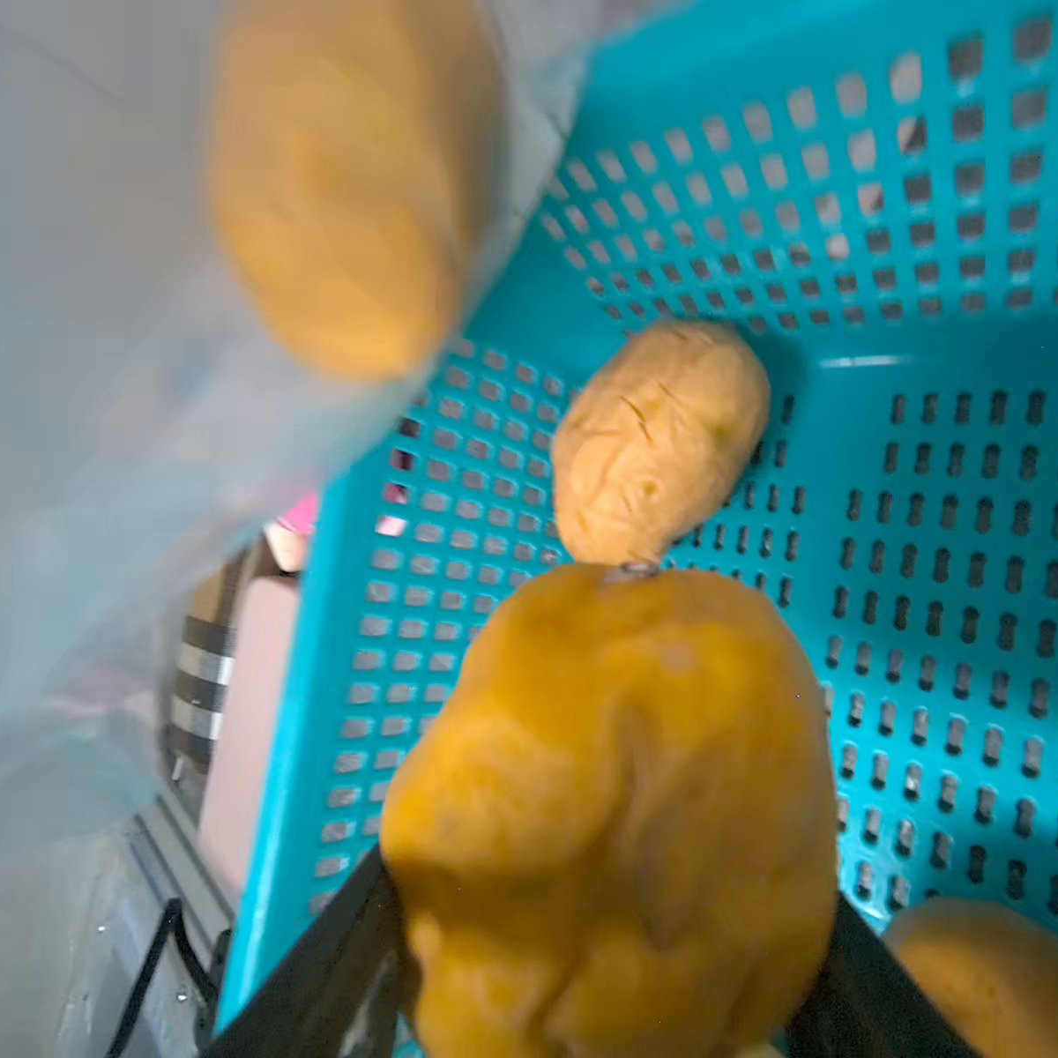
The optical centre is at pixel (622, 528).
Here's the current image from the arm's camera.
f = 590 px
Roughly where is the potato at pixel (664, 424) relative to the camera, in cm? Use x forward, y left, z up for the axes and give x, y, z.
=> (18.1, -1.9, 3.0)
